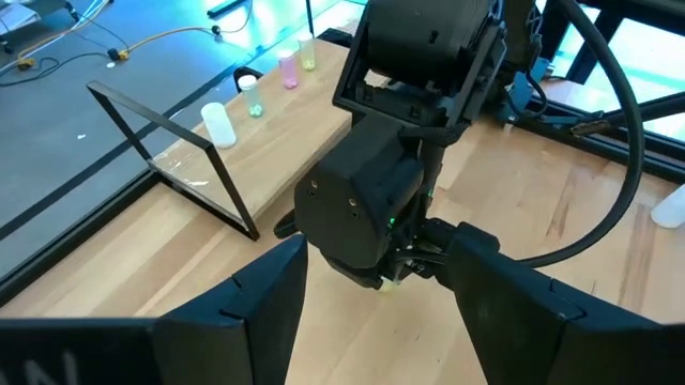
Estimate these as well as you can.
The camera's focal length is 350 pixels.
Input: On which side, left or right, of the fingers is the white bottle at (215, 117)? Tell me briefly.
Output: Hmm, left.
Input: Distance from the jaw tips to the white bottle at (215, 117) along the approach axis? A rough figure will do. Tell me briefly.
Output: 39 cm ahead.
